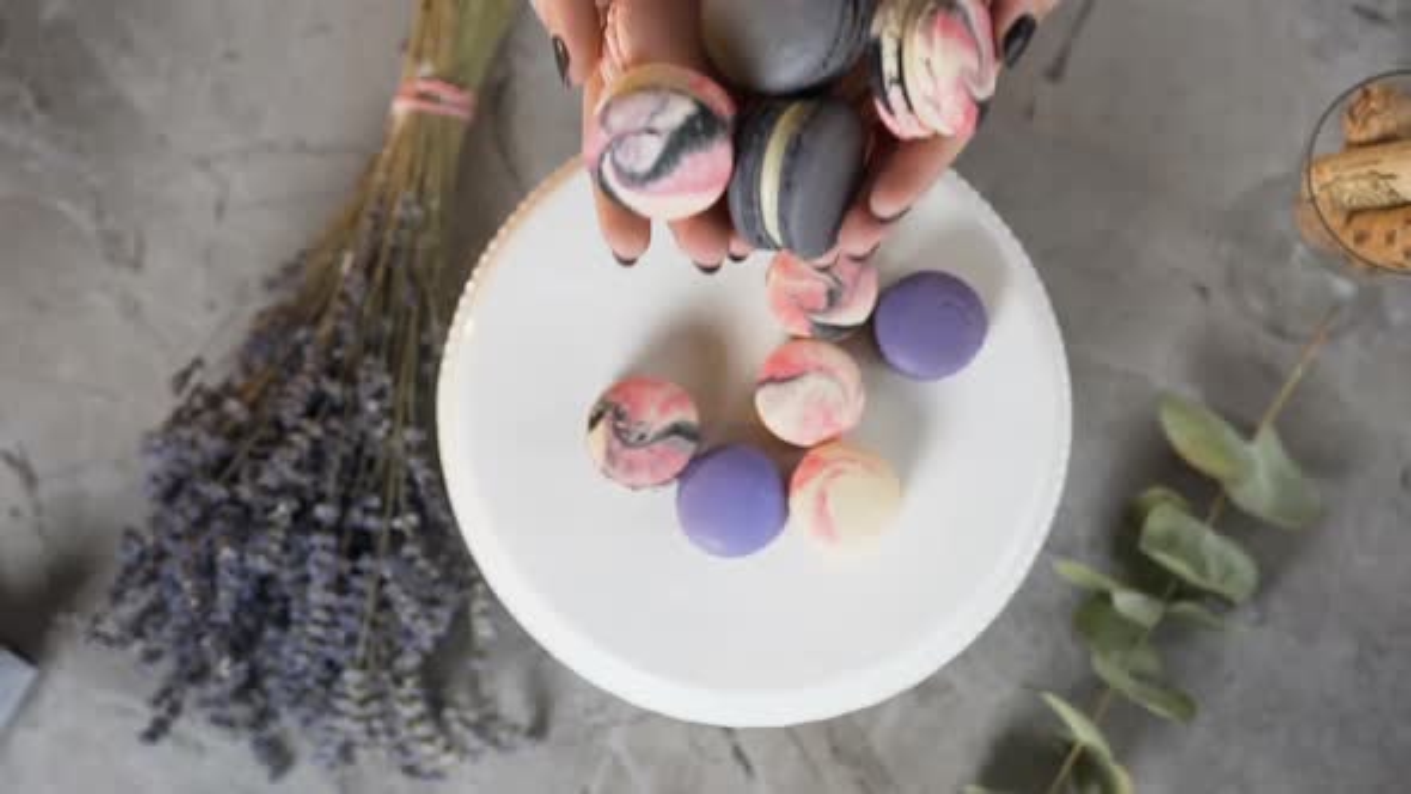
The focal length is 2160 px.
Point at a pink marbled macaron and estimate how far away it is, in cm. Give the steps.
Location: (663, 142)
Endpoints: (656, 218), (668, 65)
Span in the image = √((668 − 656)² + (218 − 65)²) = 153 px
Real span ≈ 4.7 cm
Distance = focal length × real span ÷ span in the image = 2160 × 4.7 ÷ 153 = 66.4 cm
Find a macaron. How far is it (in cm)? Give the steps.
Location: (795, 173)
Endpoints: (771, 249), (819, 99)
Span in the image = √((819 − 771)² + (249 − 99)²) = 157 px
Real span ≈ 4.9 cm
Distance = focal length × real span ÷ span in the image = 2160 × 4.9 ÷ 157 = 67.4 cm
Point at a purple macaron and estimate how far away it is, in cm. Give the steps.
Location: (929, 326)
Endpoints: (876, 336), (984, 312)
Span in the image = √((984 − 876)² + (336 − 312)²) = 111 px
Real span ≈ 4.2 cm
Distance = focal length × real span ÷ span in the image = 2160 × 4.2 ÷ 111 = 81.7 cm
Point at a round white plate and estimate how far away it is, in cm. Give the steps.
Location: (716, 350)
Endpoints: (443, 426), (1055, 508)
Span in the image = √((1055 − 443)² + (508 − 426)²) = 617 px
Real span ≈ 24.3 cm
Distance = focal length × real span ÷ span in the image = 2160 × 24.3 ÷ 617 = 85.1 cm
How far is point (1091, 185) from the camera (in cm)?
98.0
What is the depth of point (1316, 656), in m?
0.970
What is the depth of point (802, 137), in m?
0.665
